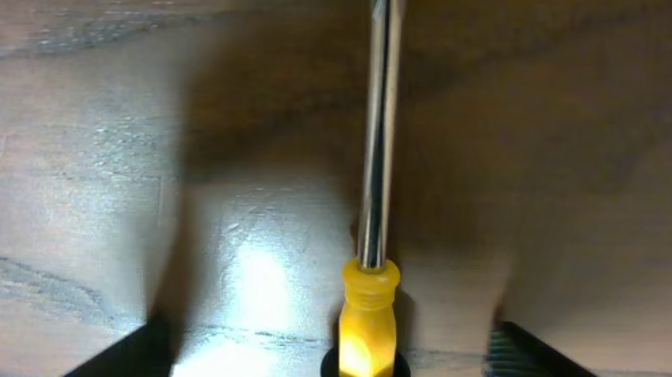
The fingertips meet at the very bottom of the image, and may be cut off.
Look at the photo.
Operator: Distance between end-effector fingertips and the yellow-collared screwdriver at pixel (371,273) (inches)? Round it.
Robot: About 1in.
